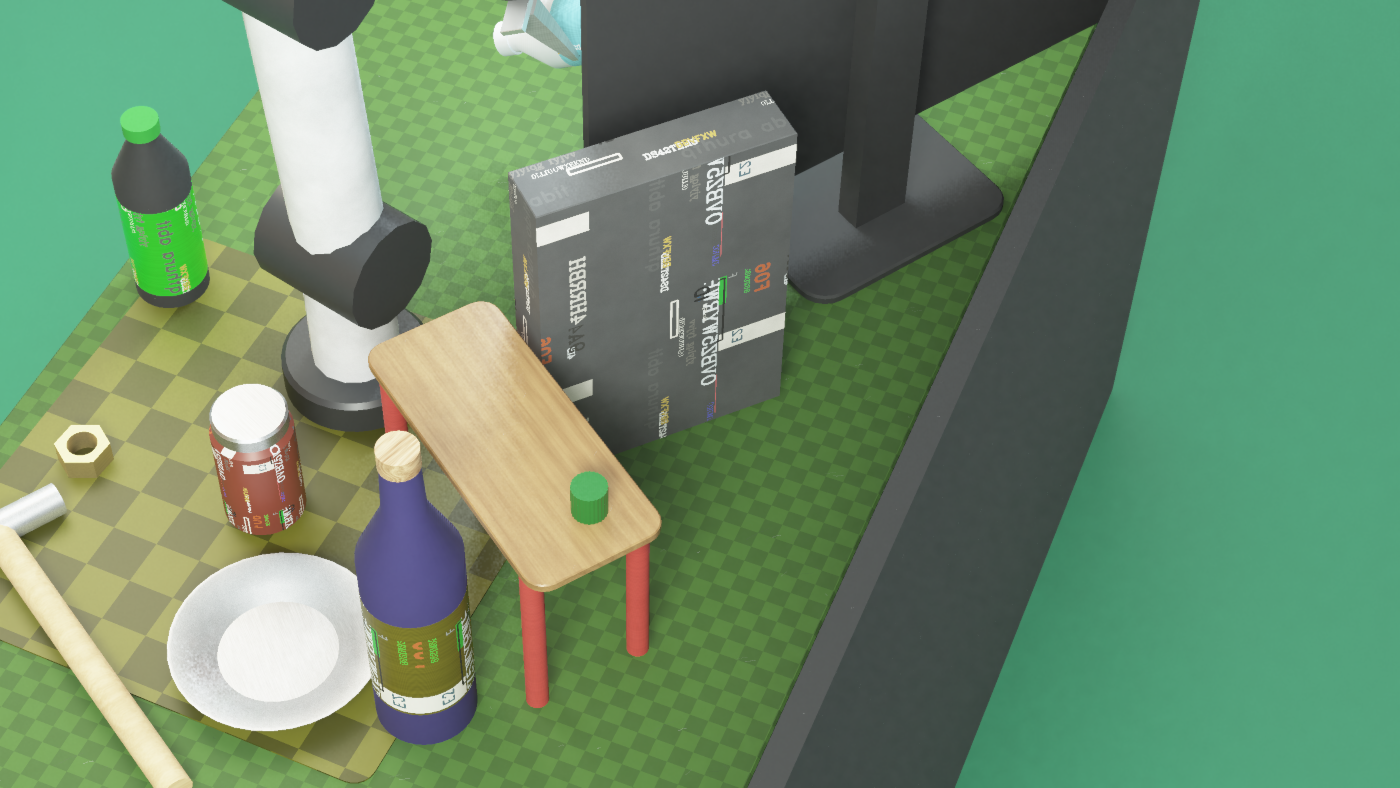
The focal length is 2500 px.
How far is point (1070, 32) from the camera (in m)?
2.238
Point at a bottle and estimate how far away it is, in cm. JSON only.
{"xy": [415, 604], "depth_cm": 170.8}
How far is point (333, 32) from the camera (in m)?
1.710
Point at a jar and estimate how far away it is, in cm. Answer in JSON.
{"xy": [257, 459], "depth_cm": 188.8}
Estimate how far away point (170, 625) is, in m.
1.908
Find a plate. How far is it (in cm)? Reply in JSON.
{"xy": [271, 642], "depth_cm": 189.5}
